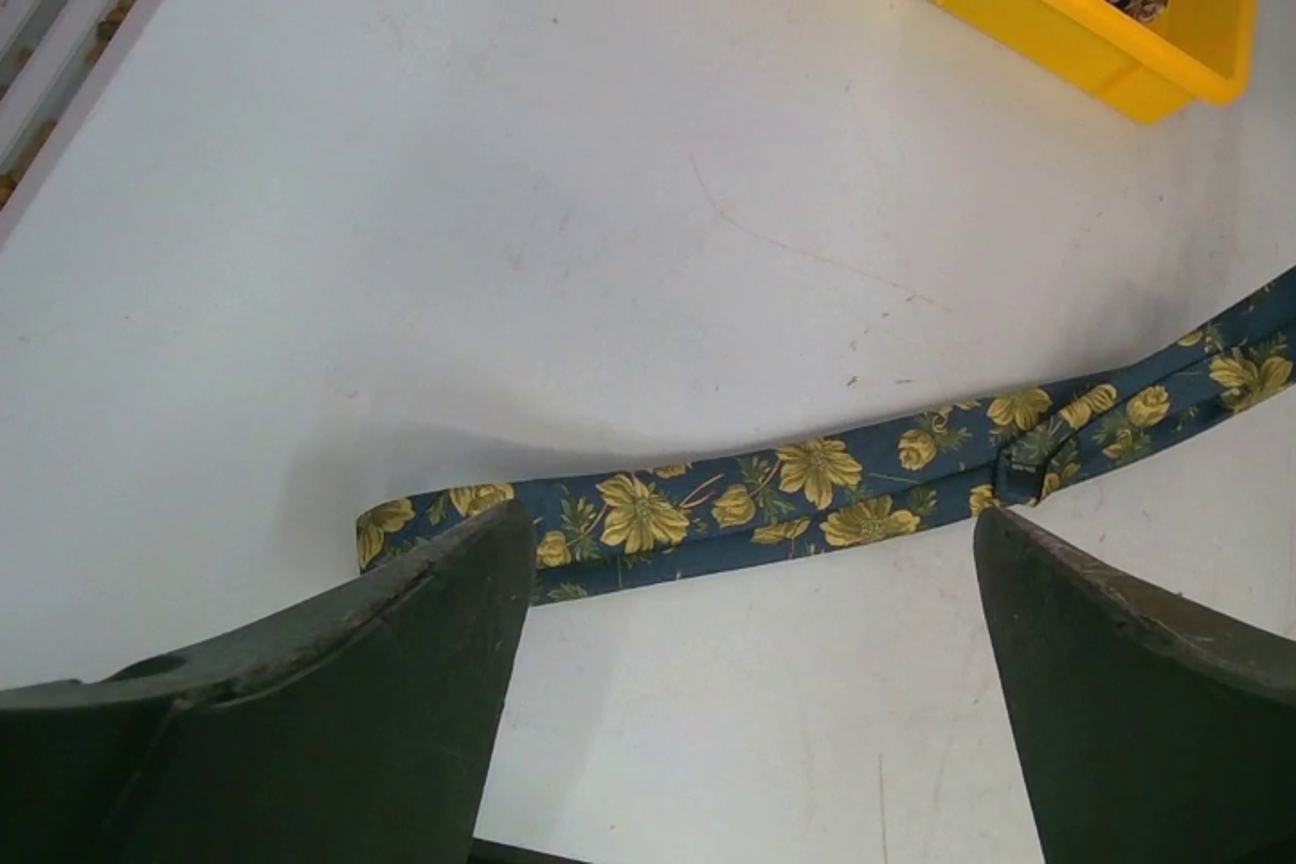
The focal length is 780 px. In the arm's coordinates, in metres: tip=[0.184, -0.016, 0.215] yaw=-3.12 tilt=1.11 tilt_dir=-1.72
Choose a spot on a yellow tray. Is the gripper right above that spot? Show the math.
Yellow tray: at (1170, 62)
Where the gripper would land: (603, 561)
Gap right in the image ≈ 0.307 m
Gap up in the image ≈ 0.284 m
Image right, in the arm's axes = (cos(yaw), sin(yaw)) = (cos(-3.12), sin(-3.12)) = (-1.000, -0.022)
Image up, in the arm's axes = (-sin(yaw), cos(yaw)) = (0.022, -1.000)
Move = gap right * image right + gap up * image up = 0.307 * (-1.000, -0.022) + 0.284 * (0.022, -1.000) = (-0.301, -0.291) m
New position = tip + move = (0.184, -0.016) + (-0.301, -0.291) = (-0.117, -0.307) m
Distance to move = sqrt((-0.301)^2 + (-0.291)^2) = 0.419 m
Lined up (within 0.02 m)? 0.419 >= 0.02, so no
